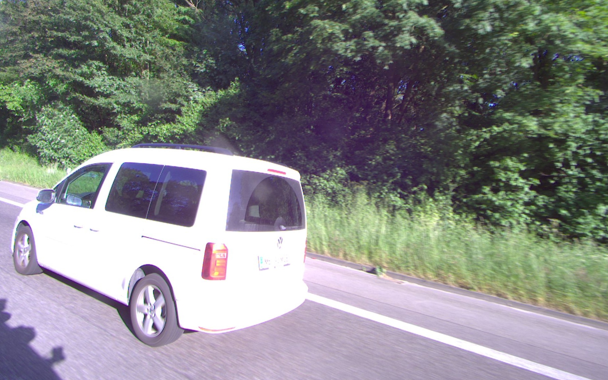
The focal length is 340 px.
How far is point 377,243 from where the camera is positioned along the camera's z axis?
8.44 meters

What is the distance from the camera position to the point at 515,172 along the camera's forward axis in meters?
9.69

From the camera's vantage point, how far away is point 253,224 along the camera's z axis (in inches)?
103

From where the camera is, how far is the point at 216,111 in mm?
15751

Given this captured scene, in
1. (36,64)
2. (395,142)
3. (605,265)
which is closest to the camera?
(605,265)

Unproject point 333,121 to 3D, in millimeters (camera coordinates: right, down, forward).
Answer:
(1239, -2773, 14472)

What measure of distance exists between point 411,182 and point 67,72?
21.1 meters

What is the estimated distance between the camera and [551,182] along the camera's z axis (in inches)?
412

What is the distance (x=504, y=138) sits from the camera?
33.2 ft

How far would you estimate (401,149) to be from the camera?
1203 cm

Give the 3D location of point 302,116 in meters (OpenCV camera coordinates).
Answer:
(-0.06, -2.81, 13.70)

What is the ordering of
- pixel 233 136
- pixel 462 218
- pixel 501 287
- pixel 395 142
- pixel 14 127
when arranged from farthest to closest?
pixel 14 127
pixel 233 136
pixel 395 142
pixel 462 218
pixel 501 287

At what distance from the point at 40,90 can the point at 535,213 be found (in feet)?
86.6

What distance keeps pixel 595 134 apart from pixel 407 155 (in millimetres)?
4827

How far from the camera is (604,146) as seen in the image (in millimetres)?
8886

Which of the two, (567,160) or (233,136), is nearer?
(567,160)

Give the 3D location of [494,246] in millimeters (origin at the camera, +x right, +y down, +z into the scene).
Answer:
(4997, 1423, 8983)

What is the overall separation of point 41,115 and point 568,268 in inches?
1065

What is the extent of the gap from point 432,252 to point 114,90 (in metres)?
20.0

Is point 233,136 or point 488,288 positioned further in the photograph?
point 233,136

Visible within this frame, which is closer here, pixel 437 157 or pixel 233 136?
pixel 437 157

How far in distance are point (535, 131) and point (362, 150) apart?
20.6 feet

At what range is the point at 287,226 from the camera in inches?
99.1
